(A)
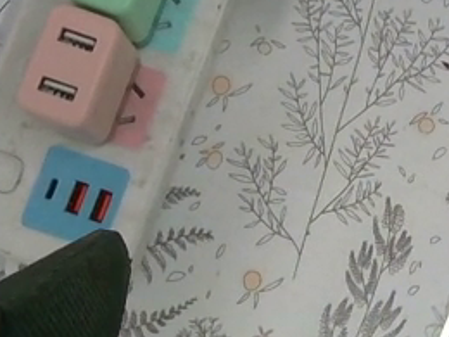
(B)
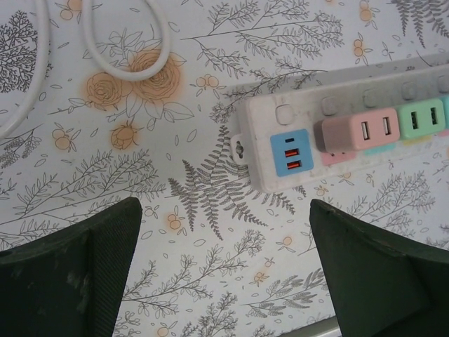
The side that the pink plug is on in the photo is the right.
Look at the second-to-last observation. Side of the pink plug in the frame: left.
